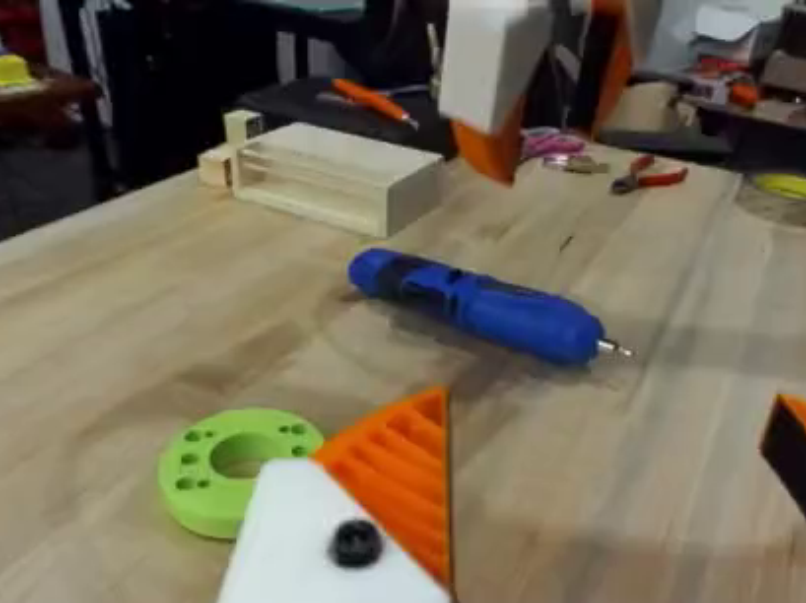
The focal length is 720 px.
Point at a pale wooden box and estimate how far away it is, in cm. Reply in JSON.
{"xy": [332, 178], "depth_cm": 69.9}
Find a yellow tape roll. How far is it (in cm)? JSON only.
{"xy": [791, 194], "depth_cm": 77.8}
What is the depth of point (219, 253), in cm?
63.3
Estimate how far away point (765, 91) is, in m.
2.141
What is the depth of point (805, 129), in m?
1.960
